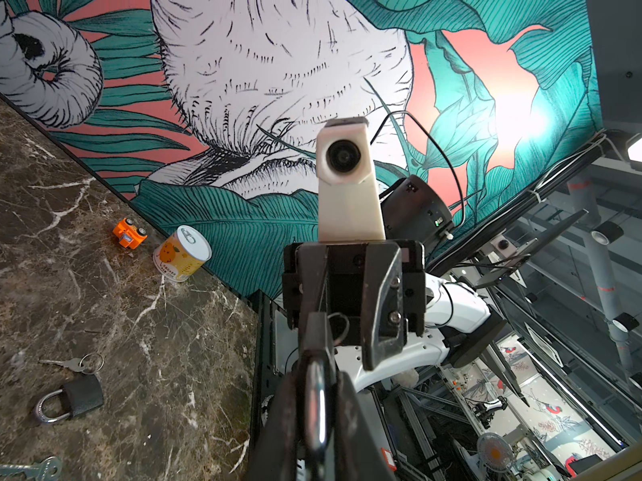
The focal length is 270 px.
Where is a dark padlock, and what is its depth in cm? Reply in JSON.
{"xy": [83, 391], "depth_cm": 26.6}
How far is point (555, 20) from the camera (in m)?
0.557
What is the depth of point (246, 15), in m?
0.490
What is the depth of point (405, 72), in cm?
55.8
